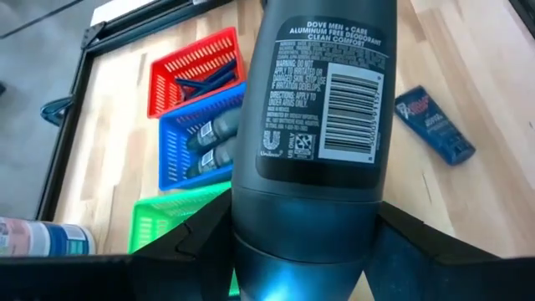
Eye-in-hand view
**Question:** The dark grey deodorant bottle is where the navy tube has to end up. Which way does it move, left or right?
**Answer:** left

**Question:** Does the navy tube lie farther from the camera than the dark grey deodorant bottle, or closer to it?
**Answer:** farther

